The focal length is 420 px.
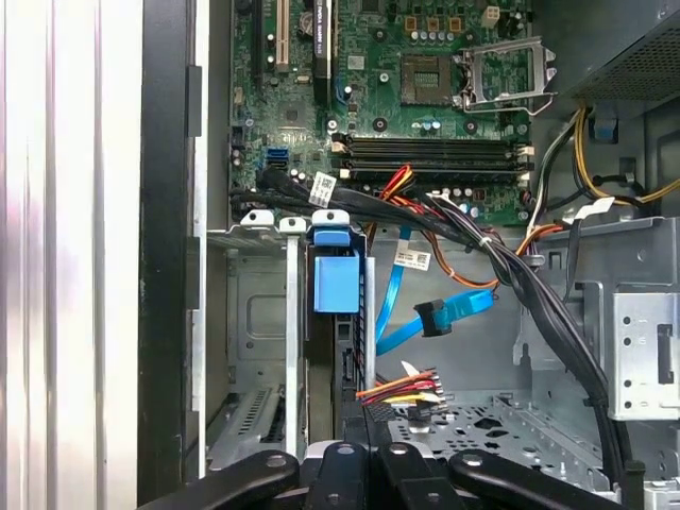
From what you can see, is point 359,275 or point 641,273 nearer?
point 359,275

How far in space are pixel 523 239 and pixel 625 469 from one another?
0.184m

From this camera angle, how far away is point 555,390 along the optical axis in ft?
1.033

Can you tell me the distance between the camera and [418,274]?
357 mm

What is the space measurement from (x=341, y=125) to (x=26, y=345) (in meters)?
0.316

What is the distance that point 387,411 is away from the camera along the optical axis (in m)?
0.155

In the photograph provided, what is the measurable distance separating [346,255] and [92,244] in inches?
9.85

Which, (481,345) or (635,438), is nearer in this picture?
(635,438)

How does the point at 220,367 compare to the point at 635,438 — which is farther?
the point at 220,367

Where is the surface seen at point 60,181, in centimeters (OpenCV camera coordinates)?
(-23.1, -6.5, 34.7)

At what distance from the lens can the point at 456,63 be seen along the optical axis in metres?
0.344

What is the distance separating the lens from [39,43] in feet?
1.142

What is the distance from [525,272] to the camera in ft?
0.870

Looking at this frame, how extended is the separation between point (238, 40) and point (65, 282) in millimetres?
244

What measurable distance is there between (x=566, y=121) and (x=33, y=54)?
452 mm

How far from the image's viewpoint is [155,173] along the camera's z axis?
17.9 centimetres

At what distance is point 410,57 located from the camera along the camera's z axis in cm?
34.4

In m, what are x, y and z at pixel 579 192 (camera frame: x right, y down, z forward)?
(0.203, -0.056, 0.350)

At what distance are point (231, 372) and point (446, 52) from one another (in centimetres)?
31.7

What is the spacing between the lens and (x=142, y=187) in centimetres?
17.8

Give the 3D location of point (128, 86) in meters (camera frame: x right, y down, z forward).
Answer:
(-0.176, -0.146, 0.352)

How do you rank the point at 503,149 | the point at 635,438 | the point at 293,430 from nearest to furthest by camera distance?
the point at 293,430
the point at 635,438
the point at 503,149

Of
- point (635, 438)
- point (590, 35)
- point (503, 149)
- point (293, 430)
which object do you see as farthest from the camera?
point (503, 149)
